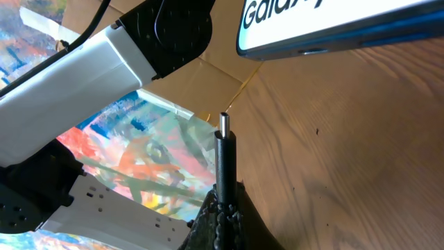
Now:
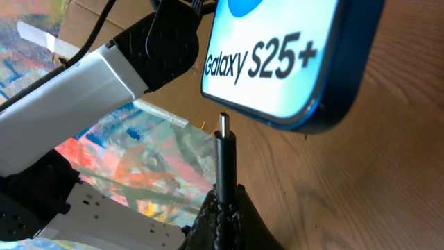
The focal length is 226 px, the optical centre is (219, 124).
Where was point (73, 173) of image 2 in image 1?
[77, 165]
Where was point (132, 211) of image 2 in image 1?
[137, 204]
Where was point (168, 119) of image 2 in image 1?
[173, 111]
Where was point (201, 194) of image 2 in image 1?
[205, 186]
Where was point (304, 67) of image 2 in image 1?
out of view
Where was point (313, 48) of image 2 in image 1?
out of view
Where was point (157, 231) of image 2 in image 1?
[162, 226]
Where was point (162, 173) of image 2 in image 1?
[166, 165]
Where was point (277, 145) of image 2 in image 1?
[286, 139]
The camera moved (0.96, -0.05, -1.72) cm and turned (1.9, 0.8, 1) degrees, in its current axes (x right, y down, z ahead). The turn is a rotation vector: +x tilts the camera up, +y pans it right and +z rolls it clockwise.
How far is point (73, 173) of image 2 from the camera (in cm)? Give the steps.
In image 1: (77, 165)
Lens distortion: small
Without the rotation = (77, 165) rotated by (-1.9, -0.8, -1) degrees = (72, 176)
Shift in y = 176 - 173 = 3 px, too small to triangulate
Depth ≈ 30.3 cm
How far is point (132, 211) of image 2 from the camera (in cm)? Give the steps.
In image 1: (137, 204)
Lens distortion: small
Without the rotation = (137, 204) rotated by (-1.9, -0.8, -1) degrees = (134, 214)
Shift in y = 214 - 211 = 3 px, too small to triangulate
Depth ≈ 33.7 cm
